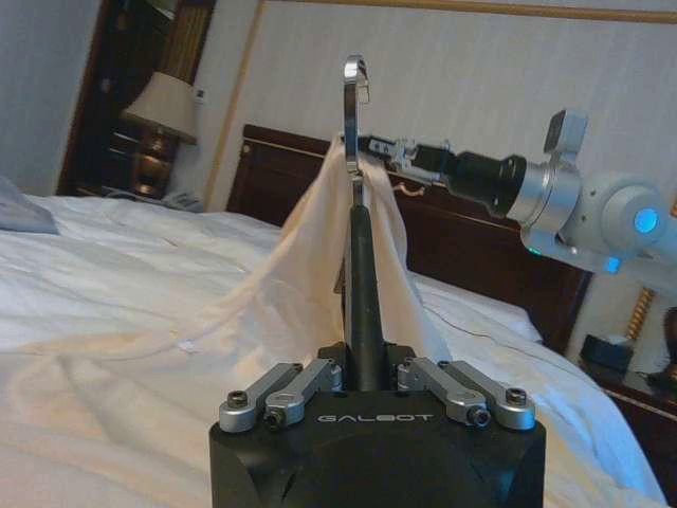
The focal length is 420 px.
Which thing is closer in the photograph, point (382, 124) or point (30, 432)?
point (30, 432)

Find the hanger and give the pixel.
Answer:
[363, 275]

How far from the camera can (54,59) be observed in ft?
10.00

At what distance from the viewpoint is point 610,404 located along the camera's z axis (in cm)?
82.5

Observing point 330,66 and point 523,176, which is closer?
point 523,176

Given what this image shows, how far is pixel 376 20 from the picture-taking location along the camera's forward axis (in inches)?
86.57

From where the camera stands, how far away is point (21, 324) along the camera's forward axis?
1.453 ft

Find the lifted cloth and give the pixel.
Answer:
[307, 275]

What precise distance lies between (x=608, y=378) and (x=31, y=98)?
3844 millimetres

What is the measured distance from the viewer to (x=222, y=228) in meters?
1.59

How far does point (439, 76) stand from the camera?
80.53 inches

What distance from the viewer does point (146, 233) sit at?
4.155 feet

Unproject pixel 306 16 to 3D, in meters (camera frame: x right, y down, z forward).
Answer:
(-0.199, -1.402, 2.385)

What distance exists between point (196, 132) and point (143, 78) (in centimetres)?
126.9

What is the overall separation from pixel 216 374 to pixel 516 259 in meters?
1.65

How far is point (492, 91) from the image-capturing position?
76.39 inches

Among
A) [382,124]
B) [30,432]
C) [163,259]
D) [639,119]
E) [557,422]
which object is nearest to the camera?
[30,432]

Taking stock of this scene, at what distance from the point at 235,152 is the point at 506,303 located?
177.0 centimetres

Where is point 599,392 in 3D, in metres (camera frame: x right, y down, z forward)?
(0.536, 0.274, 0.857)
